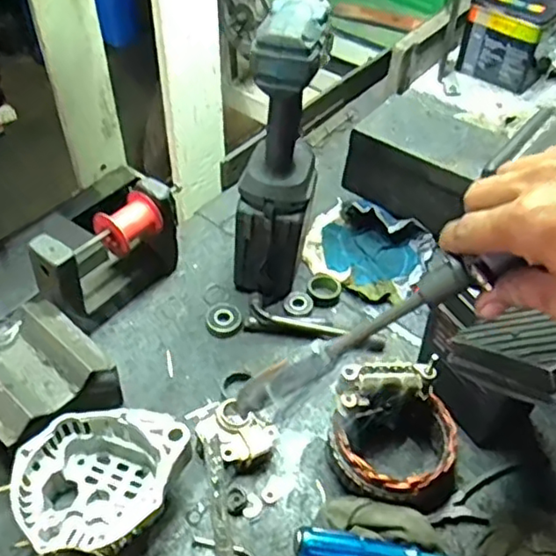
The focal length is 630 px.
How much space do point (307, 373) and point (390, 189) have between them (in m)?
0.449

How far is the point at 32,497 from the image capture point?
21.47 inches

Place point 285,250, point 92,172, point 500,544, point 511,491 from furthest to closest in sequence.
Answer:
point 92,172, point 285,250, point 511,491, point 500,544

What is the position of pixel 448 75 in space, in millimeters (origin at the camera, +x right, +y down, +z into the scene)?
(297, -353, 1095)

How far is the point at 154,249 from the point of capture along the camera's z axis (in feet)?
2.513

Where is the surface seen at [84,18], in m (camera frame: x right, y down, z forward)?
(-0.339, -0.456, 1.088)

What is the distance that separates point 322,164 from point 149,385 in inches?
18.42

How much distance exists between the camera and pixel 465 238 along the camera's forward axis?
1.103ft

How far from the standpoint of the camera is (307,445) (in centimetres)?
64.2

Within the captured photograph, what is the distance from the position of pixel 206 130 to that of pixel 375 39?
23.38 inches

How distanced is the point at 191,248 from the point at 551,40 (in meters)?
0.767

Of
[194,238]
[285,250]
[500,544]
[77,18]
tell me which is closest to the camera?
[500,544]

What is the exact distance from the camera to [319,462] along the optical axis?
635 millimetres

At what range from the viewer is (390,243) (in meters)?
0.832

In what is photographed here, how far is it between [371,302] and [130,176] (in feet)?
2.354

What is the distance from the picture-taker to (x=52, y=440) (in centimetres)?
58.1

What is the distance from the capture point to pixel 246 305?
2.471 feet

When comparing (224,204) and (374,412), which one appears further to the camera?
(224,204)

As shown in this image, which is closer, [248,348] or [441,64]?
[248,348]

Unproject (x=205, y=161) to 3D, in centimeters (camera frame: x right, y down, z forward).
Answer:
(-12.0, -19.5, 104.0)

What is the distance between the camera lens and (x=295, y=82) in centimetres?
55.6

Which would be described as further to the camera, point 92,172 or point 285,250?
point 92,172

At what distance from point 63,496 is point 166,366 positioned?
0.566 feet
